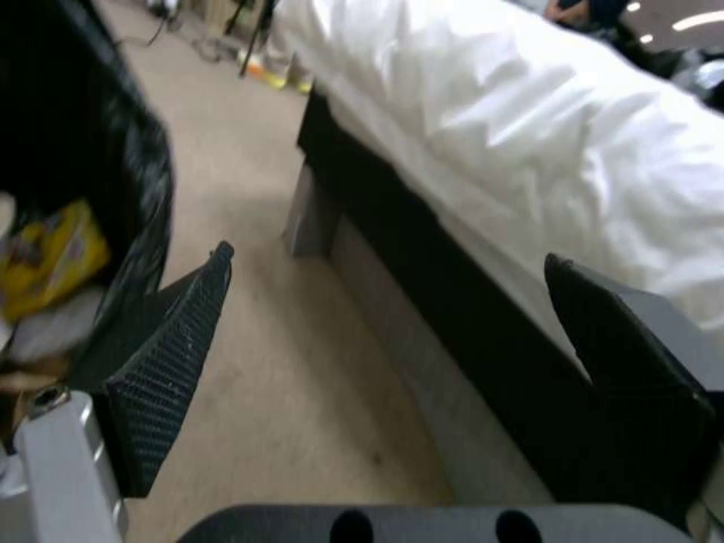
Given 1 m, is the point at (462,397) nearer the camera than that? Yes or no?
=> Yes
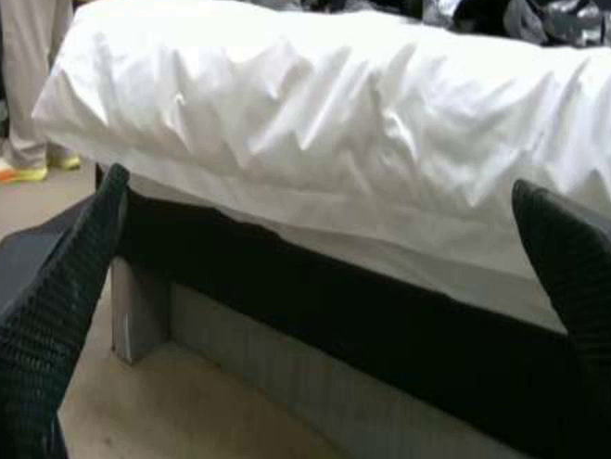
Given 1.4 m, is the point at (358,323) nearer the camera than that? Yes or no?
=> Yes
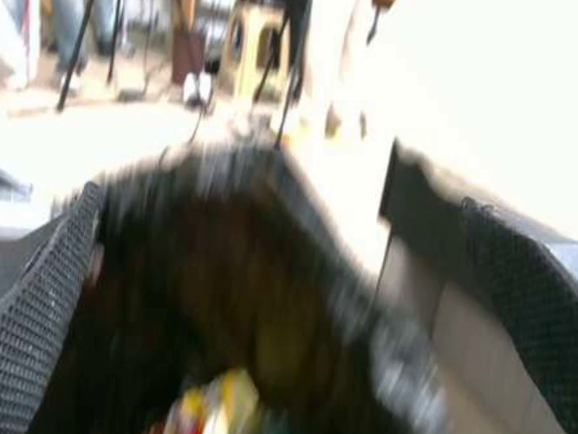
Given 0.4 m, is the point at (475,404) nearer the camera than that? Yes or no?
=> No
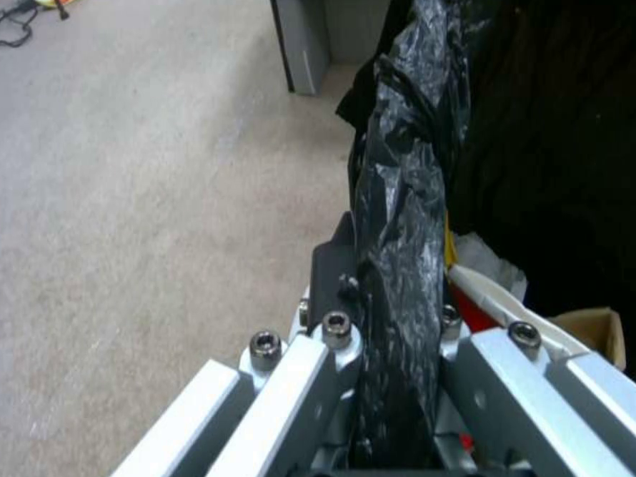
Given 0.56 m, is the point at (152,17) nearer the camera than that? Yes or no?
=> No
